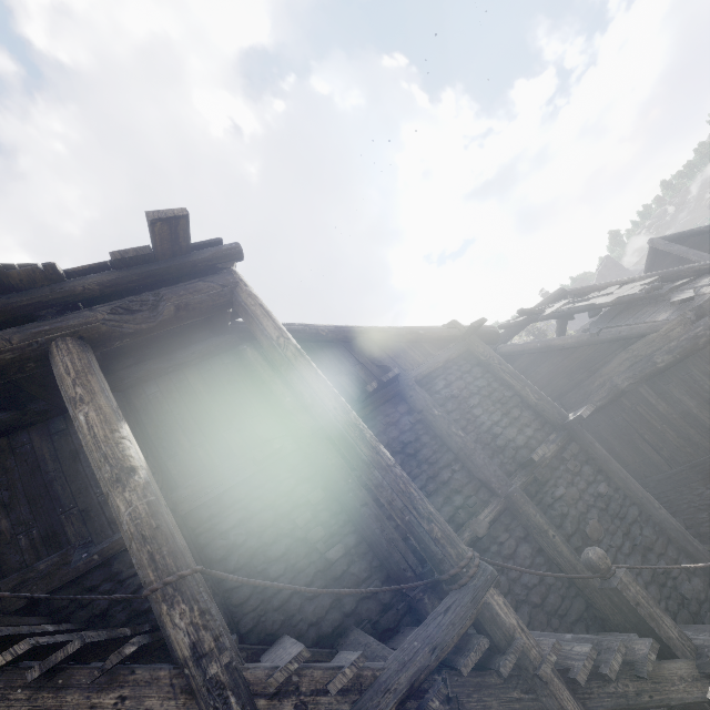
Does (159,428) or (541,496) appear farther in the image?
(541,496)

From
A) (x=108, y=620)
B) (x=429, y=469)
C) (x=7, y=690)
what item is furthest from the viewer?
(x=429, y=469)

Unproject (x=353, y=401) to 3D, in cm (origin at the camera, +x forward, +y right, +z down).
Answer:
(719, -3, 93)

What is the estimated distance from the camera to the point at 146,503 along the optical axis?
339cm

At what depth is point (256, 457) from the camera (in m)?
5.66

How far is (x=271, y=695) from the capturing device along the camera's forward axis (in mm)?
2844

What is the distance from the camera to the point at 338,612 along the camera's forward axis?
16.6 ft

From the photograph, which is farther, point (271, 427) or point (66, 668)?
point (271, 427)

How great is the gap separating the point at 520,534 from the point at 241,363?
238 inches

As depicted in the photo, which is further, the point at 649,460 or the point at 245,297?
the point at 649,460

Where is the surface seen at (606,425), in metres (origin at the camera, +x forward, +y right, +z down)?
(10.29, 7.28, 2.04)

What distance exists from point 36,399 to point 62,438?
2.79 feet

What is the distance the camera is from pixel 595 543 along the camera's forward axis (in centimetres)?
642

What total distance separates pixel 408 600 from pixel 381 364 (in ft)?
13.9

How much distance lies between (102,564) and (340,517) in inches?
132

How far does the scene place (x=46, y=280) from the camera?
4.29 meters

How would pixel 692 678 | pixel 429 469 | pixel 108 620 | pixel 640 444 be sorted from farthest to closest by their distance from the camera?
1. pixel 640 444
2. pixel 429 469
3. pixel 108 620
4. pixel 692 678

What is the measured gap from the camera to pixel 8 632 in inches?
117

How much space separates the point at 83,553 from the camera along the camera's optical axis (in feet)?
15.8

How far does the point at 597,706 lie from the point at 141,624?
5142mm

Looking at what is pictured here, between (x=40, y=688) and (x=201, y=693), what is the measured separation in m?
1.15

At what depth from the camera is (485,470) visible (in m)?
6.66

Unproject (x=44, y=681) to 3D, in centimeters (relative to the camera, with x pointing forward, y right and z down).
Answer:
(264, -231, 243)
